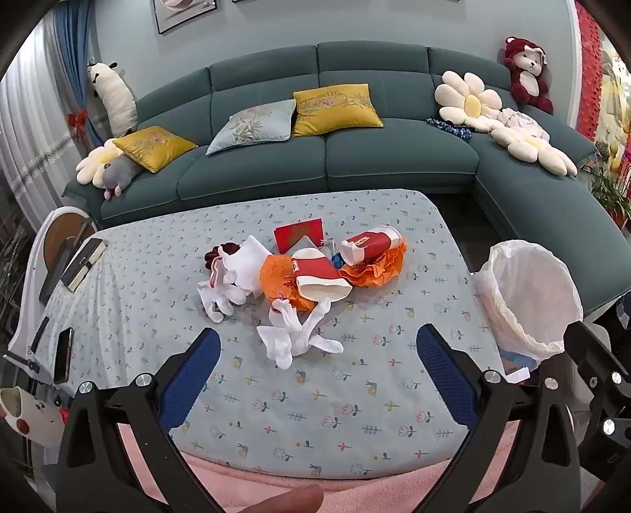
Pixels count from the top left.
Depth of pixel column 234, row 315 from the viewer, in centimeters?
38.6 centimeters.
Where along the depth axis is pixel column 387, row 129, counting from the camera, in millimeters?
977 millimeters.
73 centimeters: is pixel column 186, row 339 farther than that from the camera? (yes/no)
No.
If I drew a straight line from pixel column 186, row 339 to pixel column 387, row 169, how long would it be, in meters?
0.893 meters.
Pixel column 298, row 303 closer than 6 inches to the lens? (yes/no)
No.
